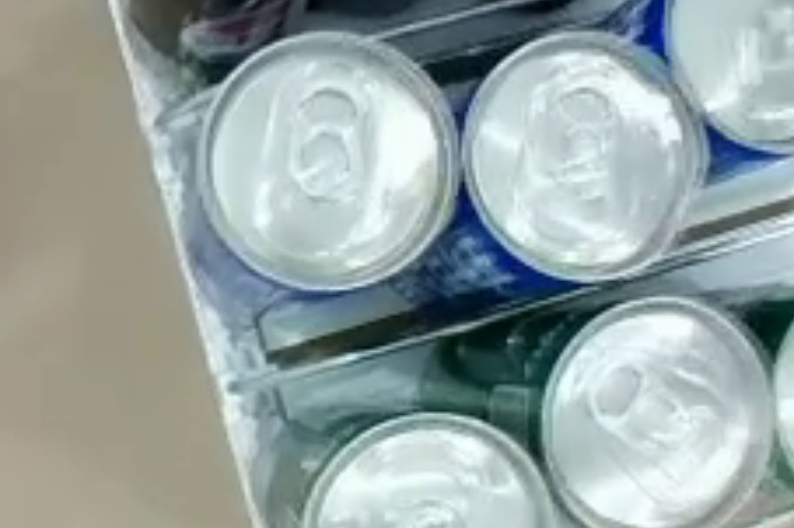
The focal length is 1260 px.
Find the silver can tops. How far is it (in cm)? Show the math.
Pixel: (578, 155)
Edges: (519, 53), (645, 263)
Span in pixels = sqrt((645 - 519)**2 + (263 - 53)**2) = 245 px
Physical span ~ 5.0 cm
Distance from the camera = focal length * physical span / span in pixels = 1260 * 5.0 / 245 = 25.7 cm
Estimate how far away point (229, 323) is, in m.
0.378
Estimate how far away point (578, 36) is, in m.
0.249
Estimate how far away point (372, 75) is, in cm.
24.6
